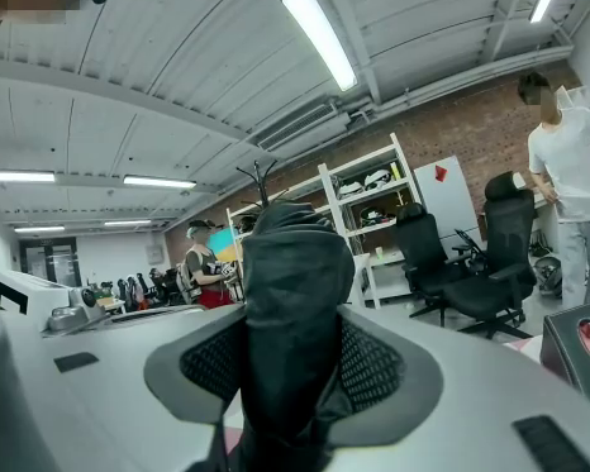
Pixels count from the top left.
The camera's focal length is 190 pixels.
- Find which of pixel x=174, y=118 and pixel x=290, y=171 lies farther from the camera.
[A] pixel x=174, y=118
[B] pixel x=290, y=171
- [B]
- Find which of pixel x=327, y=71 and pixel x=362, y=214 lies farther from the camera.
[A] pixel x=362, y=214
[B] pixel x=327, y=71
- [A]
- Find which of pixel x=207, y=151 and pixel x=428, y=157 lies farther from the camera.
[A] pixel x=207, y=151
[B] pixel x=428, y=157
- [A]
- Estimate the real-world distance between pixel x=290, y=171 and pixel x=327, y=71.
[A] 3.91m
[B] 1.94m
- [B]
